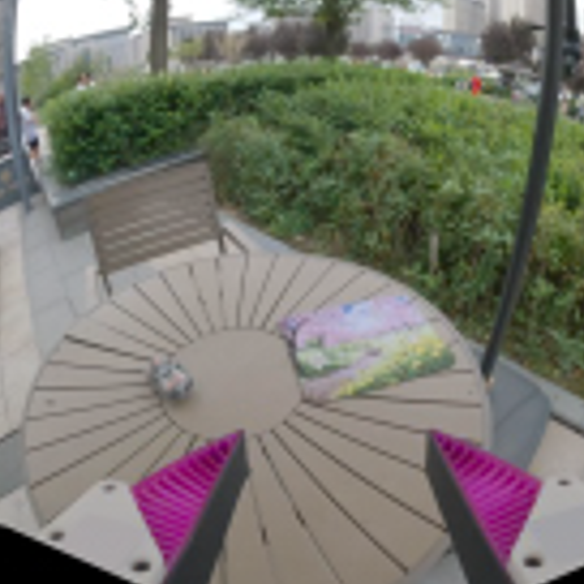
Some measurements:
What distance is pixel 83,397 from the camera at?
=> It's 571 millimeters away.
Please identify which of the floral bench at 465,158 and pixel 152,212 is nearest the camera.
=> This photo doesn't show any floral bench.
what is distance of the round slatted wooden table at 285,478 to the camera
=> Close to 457 millimeters.
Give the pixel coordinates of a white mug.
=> This photo doesn't show any white mug.
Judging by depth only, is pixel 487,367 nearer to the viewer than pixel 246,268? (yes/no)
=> No.
